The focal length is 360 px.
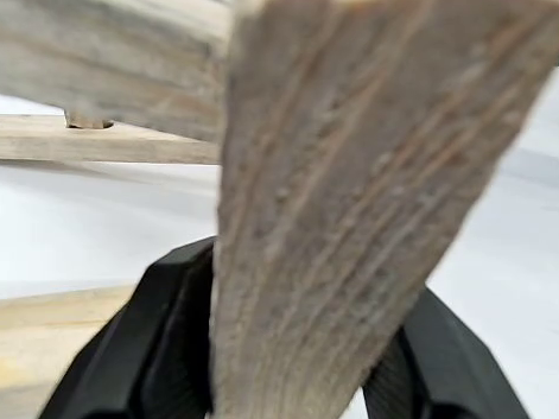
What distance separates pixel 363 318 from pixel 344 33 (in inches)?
1.56

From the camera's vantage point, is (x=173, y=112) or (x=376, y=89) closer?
(x=376, y=89)

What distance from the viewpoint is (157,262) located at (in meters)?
0.071

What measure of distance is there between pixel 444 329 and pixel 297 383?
0.027 meters

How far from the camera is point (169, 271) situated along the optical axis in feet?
0.224

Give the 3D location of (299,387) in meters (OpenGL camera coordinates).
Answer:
(0.004, -0.032, -0.061)

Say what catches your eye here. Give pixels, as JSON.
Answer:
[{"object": "board", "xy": [347, 176]}]

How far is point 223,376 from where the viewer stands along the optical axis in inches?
2.41

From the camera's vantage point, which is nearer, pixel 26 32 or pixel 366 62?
pixel 366 62

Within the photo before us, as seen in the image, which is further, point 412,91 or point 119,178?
point 119,178

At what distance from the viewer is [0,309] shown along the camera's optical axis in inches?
6.17

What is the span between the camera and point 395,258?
0.168 feet

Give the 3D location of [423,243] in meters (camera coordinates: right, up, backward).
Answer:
(0.021, -0.005, -0.050)

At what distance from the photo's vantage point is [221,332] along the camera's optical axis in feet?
0.188

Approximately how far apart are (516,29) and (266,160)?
0.031 m

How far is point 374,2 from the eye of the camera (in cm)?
3.8

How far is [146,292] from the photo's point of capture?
0.212ft
